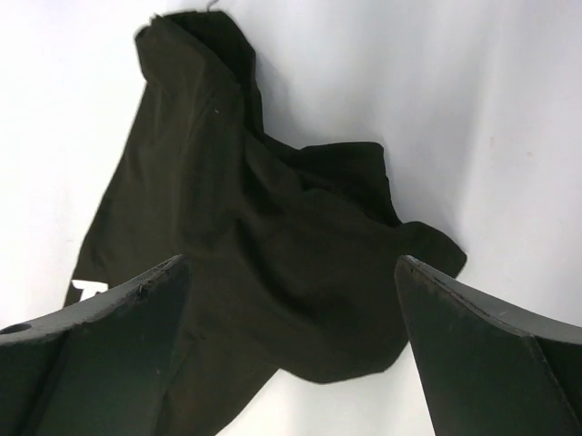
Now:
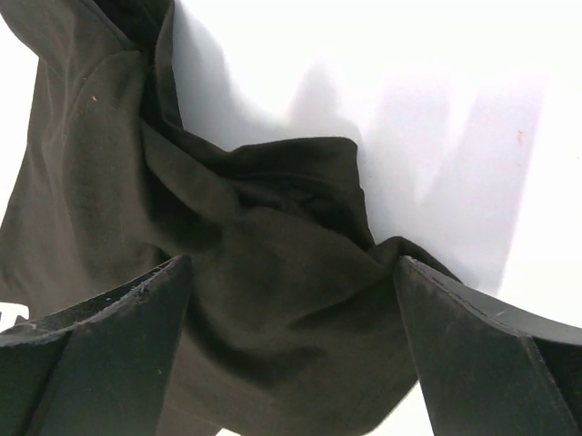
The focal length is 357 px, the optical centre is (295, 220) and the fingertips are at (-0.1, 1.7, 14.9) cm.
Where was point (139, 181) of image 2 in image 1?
[238, 168]
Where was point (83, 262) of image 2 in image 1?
[180, 232]
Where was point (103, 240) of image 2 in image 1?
[198, 215]
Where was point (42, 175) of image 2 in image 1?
[136, 174]
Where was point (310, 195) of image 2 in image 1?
[352, 182]
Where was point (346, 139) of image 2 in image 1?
[375, 143]
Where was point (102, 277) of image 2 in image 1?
[195, 244]
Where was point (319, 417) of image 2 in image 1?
[354, 351]
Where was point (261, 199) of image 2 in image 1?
[317, 183]
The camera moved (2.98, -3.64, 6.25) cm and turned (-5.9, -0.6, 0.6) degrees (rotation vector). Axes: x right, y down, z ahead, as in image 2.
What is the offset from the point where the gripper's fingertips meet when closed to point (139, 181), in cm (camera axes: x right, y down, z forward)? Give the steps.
Same point in image 1: (238, 168)
Lens distortion: small
With the camera's turn undone = (238, 168) rotated by (5.9, 0.6, -0.6) degrees = (240, 130)
Parallax in x = 240 − 139 = 101 px
Pixels from centre = 240 − 295 = -55 px
Depth = (focal length × move right − pixels from centre × move ahead) / parallax = (357 × 2.98 − (-55) × 6.25) / 101 = (1063.86 − (-343.75)) / 101 = 1407.61 / 101 = 13.9 cm
Right of the camera = (x − centre x) × depth / focal length = (139 − 295) × 13.9 / 357 = -6.1 cm
Down from the camera = (y − centre y) × depth / focal length = (181 − 220) × 13.9 / 357 = -1.5 cm
From the fingertips = (right, down, depth) − fingertips = (-6.1, -1.5, 13.9) − (-0.1, 1.7, 14.9) = (-6.0, -3.2, -1.0) cm
Between the fingers? no
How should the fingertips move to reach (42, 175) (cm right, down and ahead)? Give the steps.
Same point in image 1: (136, 174)
Lens distortion: small
With the camera's turn undone = (136, 174) rotated by (5.9, 0.6, -0.6) degrees = (137, 138)
Parallax in x = 137 − 42 = 95 px
Pixels from centre = 137 − 295 = -158 px
Depth = (focal length × move right − pixels from centre × move ahead) / parallax = (357 × 2.98 − (-158) × 6.25) / 95 = (1063.86 − (-987.5)) / 95 = 2051.36 / 95 = 21.6 cm
Right of the camera ≈ -15.5 cm
Down from the camera ≈ -2.7 cm
From the fingertips = (right, down, depth) − fingertips = (-15.5, -2.7, 21.6) − (-0.1, 1.7, 14.9) = (-15.4, -4.4, 6.7) cm
Between the fingers? no
